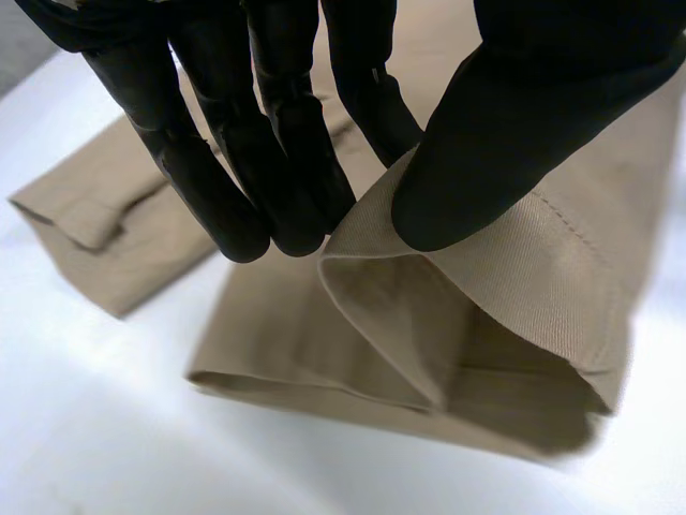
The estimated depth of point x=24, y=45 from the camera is 634 millimeters.
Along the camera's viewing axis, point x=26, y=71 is 636 millimeters out.
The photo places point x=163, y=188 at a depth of 354 millimeters.
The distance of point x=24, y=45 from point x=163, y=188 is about 509 millimeters.
